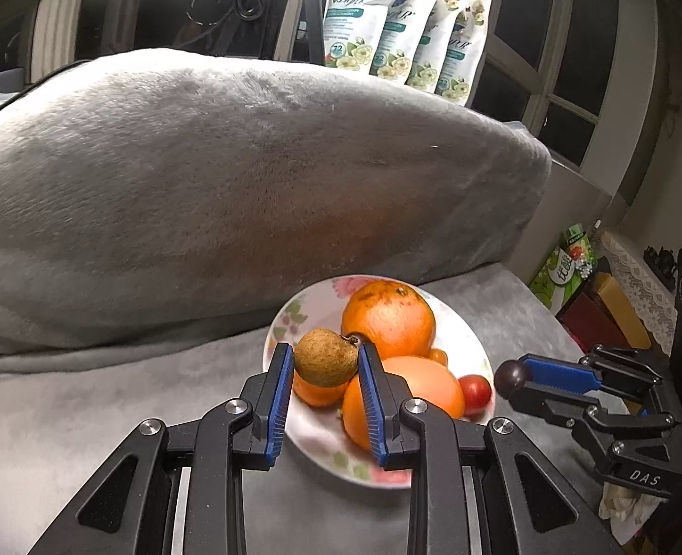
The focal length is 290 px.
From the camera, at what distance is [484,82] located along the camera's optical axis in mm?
1064

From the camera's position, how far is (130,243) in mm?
119

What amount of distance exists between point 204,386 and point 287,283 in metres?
0.098

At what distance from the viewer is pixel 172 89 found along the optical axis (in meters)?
0.095

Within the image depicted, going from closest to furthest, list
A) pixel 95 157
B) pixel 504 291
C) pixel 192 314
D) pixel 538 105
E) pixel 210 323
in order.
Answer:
1. pixel 95 157
2. pixel 192 314
3. pixel 210 323
4. pixel 504 291
5. pixel 538 105

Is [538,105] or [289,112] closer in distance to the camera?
[289,112]

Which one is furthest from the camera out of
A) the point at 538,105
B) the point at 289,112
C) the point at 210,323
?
the point at 538,105

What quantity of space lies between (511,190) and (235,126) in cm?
30.9

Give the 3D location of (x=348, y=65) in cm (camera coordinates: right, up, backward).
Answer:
(1.3, 26.1, -28.9)

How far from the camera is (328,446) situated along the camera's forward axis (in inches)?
5.91

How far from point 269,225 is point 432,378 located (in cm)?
12.8

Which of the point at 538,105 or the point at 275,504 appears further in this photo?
the point at 538,105

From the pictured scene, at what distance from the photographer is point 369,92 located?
0.149 meters

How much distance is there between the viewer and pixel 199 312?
184 mm

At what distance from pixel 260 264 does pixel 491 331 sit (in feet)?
0.815

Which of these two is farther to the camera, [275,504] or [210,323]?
[210,323]

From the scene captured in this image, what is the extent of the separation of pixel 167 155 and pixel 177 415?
6.30 inches

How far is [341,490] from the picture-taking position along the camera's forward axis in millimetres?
147

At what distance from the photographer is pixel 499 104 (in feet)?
3.983

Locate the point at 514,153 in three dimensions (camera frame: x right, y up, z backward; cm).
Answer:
(19.2, 13.5, -25.4)

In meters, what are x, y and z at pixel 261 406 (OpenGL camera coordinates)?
(-0.024, -0.039, -0.079)

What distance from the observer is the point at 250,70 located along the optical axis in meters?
0.115

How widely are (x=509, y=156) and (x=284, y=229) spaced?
251 mm
